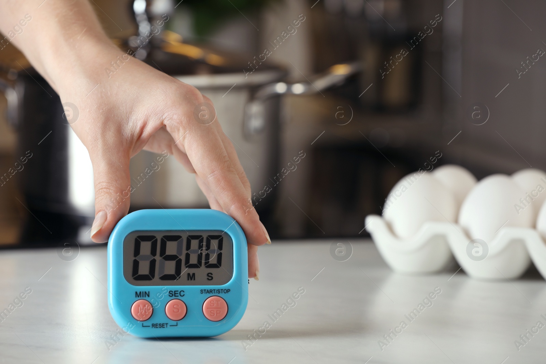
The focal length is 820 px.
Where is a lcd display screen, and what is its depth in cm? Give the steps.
Pixel: (178, 257)
Edges: (123, 259), (232, 257)
Size in pixels = sqrt((232 - 123)^2 + (259 - 257)^2) = 109 px
Actual size: about 5.2 cm
Distance = focal length * actual size / size in pixels = 820 * 5.2 / 109 = 39.1 cm
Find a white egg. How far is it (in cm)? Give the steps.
Pixel: (418, 203)
Edges: (383, 216), (451, 192)
Size in pixels = sqrt((451 - 383)^2 + (216 - 192)^2) = 72 px
Actual size: about 4.7 cm
Distance = focal length * actual size / size in pixels = 820 * 4.7 / 72 = 53.5 cm
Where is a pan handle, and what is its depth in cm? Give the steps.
Pixel: (293, 89)
Edges: (245, 116), (360, 62)
Size in pixels = sqrt((360 - 245)^2 + (116 - 62)^2) = 127 px
Actual size: about 10.2 cm
Distance = focal length * actual size / size in pixels = 820 * 10.2 / 127 = 65.9 cm
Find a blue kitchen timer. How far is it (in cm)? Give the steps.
Pixel: (177, 273)
Edges: (109, 275), (247, 270)
Size in pixels = sqrt((247 - 109)^2 + (275 - 270)^2) = 138 px
Actual size: about 6.6 cm
Distance = focal length * actual size / size in pixels = 820 * 6.6 / 138 = 39.2 cm
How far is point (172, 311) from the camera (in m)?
0.388
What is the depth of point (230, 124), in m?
0.652
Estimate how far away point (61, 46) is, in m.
0.434
